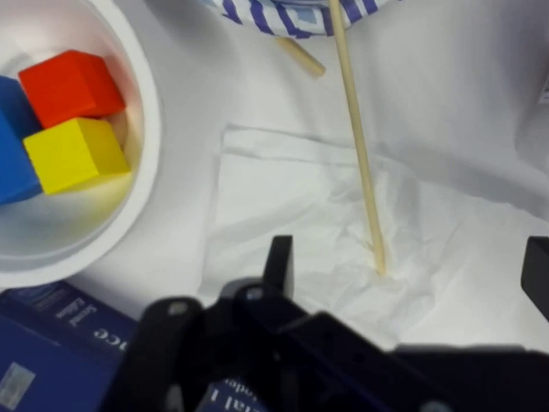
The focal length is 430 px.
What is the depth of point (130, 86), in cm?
22.6
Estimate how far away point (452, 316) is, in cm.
26.2
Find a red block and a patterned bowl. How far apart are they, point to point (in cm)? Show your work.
Red block: pixel (70, 88), depth ≈ 20.4 cm
Patterned bowl: pixel (291, 13), depth ≈ 20.6 cm
Gap across the image ≈ 11.1 cm
Depth gap = 20.6 - 20.4 = 0.2 cm
Straight-line distance = sqrt(gap across the image^2 + depth gap^2) = sqrt(11.1^2 + 0.2^2) = 11.1 cm
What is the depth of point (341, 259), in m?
0.240
